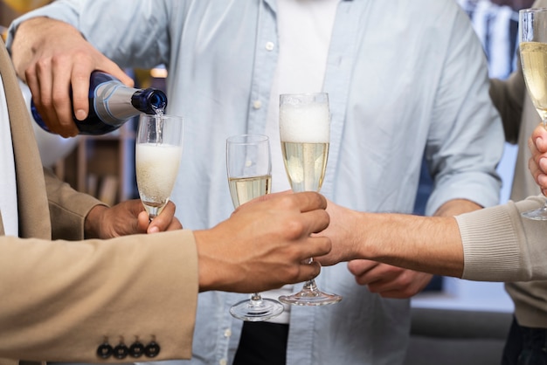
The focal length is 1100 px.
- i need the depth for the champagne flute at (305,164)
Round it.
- 125cm.
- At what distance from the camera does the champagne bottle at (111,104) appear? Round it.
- 135cm.
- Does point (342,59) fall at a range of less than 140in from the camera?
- Yes.
